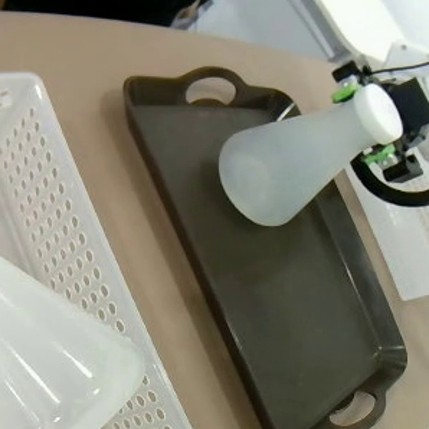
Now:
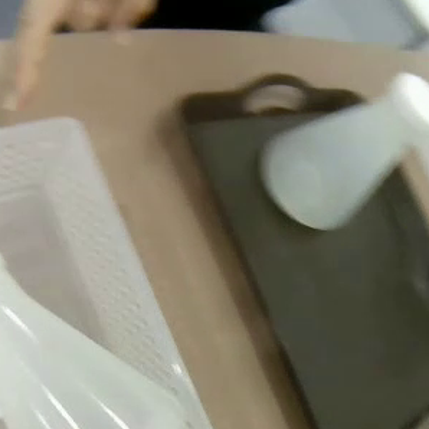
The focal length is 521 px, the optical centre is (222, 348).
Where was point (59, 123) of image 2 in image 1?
[21, 77]
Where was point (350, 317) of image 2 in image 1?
[281, 297]
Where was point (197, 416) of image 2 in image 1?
[155, 370]
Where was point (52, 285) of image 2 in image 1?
out of view
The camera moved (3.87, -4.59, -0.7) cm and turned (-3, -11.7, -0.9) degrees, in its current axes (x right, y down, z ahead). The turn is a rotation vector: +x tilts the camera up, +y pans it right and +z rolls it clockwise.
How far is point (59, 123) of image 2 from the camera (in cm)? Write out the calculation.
In image 1: (21, 77)
Lens distortion: too large to triangulate
Estimated depth ≈ 30.5 cm
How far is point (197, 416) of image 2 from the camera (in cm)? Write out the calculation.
In image 1: (155, 370)
Lens distortion: small
Without the rotation = (155, 370) rotated by (3, 11.7, 0.9) degrees = (262, 342)
Shift in y = 342 - 416 = -74 px
Pixels from centre = 342 - 348 = -6 px
Depth = (focal length * move down - pixels from centre * move ahead) / shift = (521 * (-4.59) - (-6) * (-0.7)) / (-74) = (-2391.39 - 4.2) / (-74) = -2395.59 / (-74) = 32.4 cm
